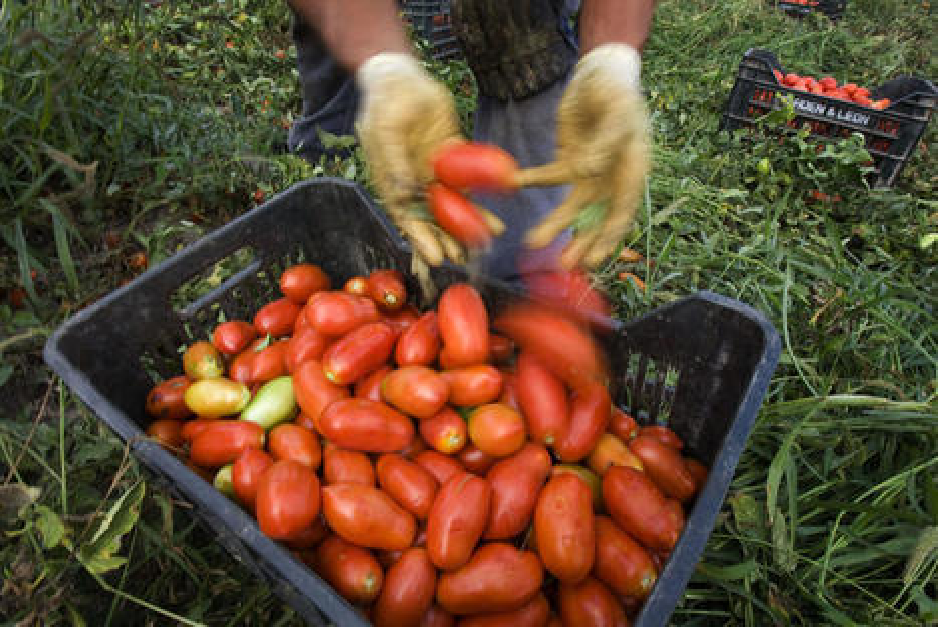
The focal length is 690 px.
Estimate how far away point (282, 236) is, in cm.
69.1
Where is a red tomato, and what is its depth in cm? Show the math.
Position in the image: (555, 344)
Edge pixels: (505, 312), (605, 376)
Apparent size = √((605 - 505)² + (376 - 312)²) = 119 px
True size ≈ 9.8 cm
Depth = focal length · true size / apparent size = 690 · 9.8 / 119 = 56.8 cm
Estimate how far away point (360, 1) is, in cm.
67.1
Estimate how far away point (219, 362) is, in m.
0.63
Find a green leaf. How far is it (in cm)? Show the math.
Position in the image: (113, 533)
Edge pixels: (91, 571), (141, 483)
Apparent size = √((141 - 91)² + (571 - 483)²) = 101 px
True size ≈ 7.1 cm
Depth = focal length · true size / apparent size = 690 · 7.1 / 101 = 48.5 cm
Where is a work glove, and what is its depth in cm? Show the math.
Position in the image: (597, 155)
Edge pixels: (575, 266), (617, 45)
Apparent size = √((617 - 575)² + (266 - 45)²) = 225 px
True size ≈ 19.4 cm
Depth = focal length · true size / apparent size = 690 · 19.4 / 225 = 59.5 cm
